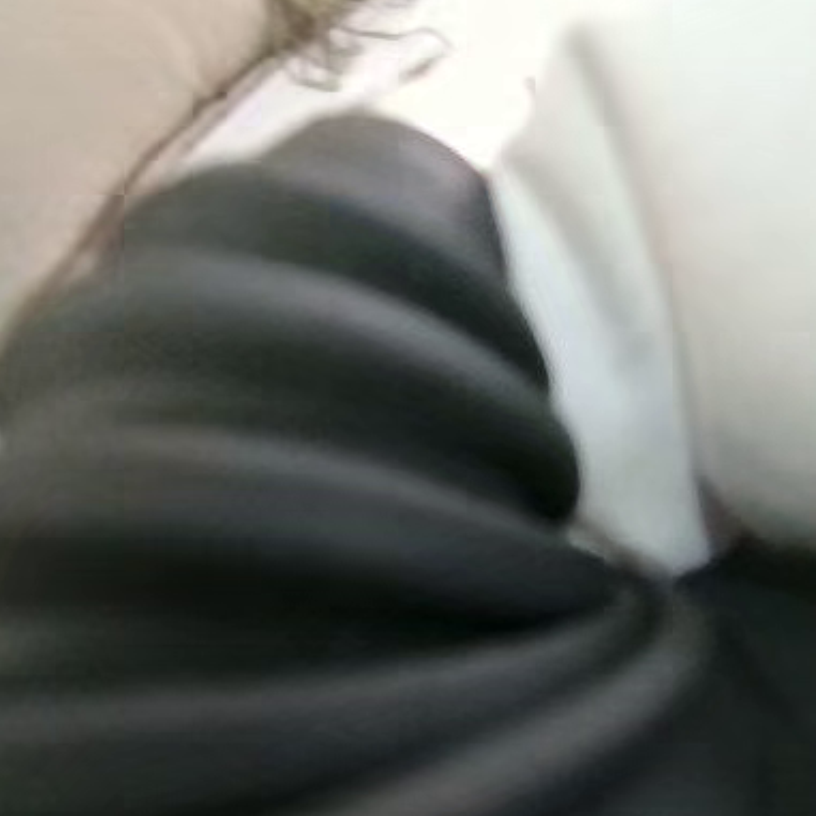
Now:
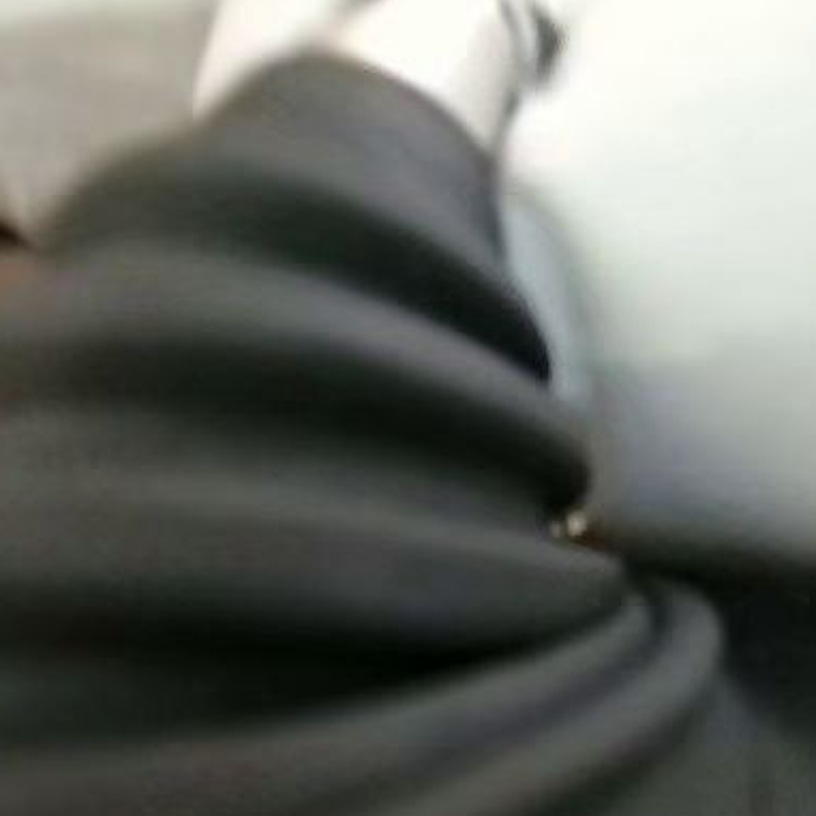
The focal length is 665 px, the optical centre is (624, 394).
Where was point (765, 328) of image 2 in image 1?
out of view
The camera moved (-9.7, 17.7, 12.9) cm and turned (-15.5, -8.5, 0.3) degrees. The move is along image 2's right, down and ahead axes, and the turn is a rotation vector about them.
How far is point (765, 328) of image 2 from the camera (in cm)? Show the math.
In image 1: out of view, so can't triangulate
Depth by eye ≈ 9.0 cm
